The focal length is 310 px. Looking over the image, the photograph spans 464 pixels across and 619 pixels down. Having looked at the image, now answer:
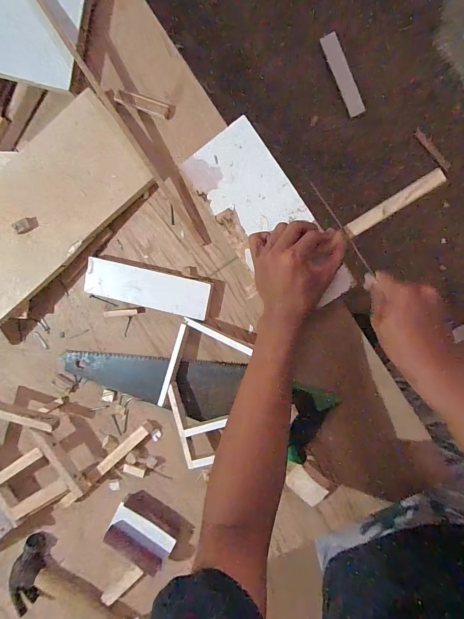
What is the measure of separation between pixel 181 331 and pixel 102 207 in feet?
0.75

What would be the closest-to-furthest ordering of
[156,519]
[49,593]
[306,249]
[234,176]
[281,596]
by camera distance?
[306,249]
[234,176]
[281,596]
[156,519]
[49,593]

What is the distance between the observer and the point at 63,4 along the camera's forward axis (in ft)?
1.43

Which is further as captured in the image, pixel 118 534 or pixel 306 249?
pixel 118 534

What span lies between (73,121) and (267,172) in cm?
31.0

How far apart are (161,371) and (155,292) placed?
0.432 ft

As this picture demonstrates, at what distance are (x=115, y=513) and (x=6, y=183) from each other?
0.56 metres

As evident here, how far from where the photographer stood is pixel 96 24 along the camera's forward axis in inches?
17.59

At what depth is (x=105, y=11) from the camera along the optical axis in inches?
17.53

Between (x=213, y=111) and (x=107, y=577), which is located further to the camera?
(x=107, y=577)

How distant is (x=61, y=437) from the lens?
582 millimetres

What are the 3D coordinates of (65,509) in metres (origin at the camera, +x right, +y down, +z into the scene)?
(-0.288, 0.342, 0.593)

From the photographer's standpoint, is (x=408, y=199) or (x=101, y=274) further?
(x=101, y=274)

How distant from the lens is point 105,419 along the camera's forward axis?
56.5cm

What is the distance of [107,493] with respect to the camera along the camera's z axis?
0.57 meters

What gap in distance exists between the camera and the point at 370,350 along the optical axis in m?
0.44

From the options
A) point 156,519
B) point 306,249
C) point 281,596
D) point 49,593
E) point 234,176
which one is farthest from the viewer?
point 49,593

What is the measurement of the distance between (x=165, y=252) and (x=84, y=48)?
32.7cm

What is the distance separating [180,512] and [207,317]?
0.32 m

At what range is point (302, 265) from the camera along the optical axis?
359 millimetres

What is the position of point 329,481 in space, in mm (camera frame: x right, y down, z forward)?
(146, 251, 480)

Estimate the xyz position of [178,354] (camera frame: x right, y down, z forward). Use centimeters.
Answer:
(-8.0, 6.5, 49.1)

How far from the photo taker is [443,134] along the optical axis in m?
0.98
